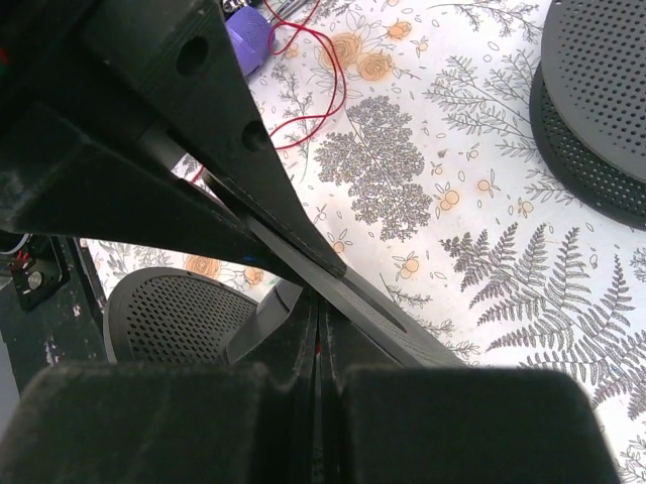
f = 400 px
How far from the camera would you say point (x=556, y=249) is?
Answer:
approximately 267 millimetres
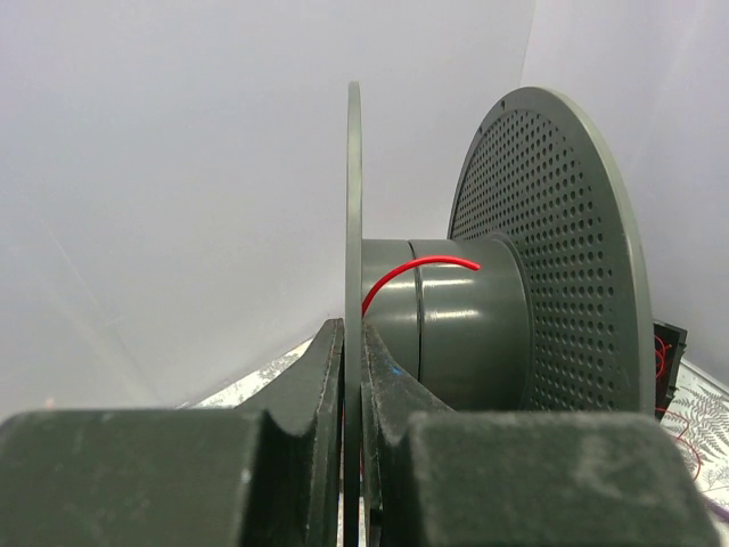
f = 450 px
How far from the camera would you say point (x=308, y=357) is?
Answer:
approximately 107 millimetres
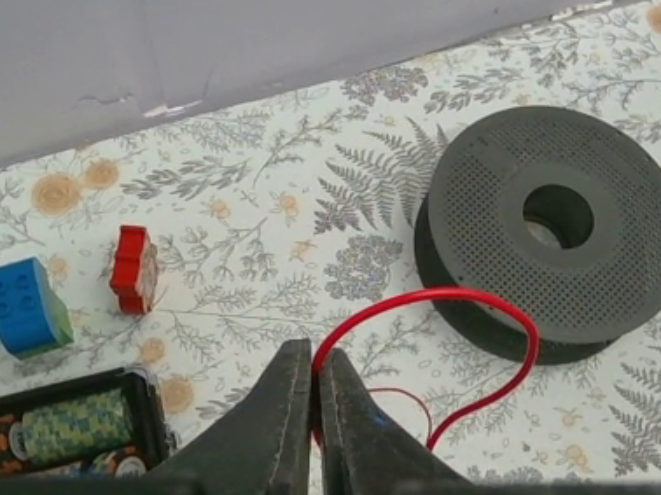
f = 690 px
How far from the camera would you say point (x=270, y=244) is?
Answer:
approximately 569 millimetres
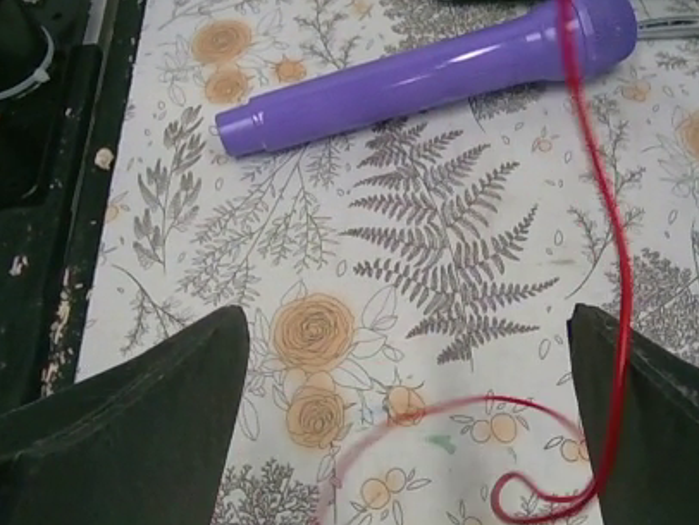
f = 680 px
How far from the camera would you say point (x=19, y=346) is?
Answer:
approximately 352 millimetres
